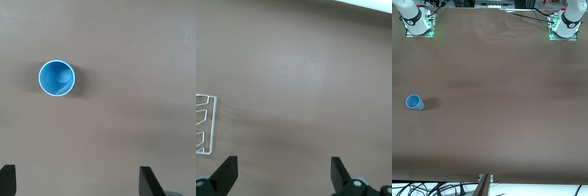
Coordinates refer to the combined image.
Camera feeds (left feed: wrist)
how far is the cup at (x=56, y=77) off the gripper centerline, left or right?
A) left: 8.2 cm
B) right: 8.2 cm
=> A
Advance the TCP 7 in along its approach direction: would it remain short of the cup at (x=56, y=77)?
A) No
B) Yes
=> B
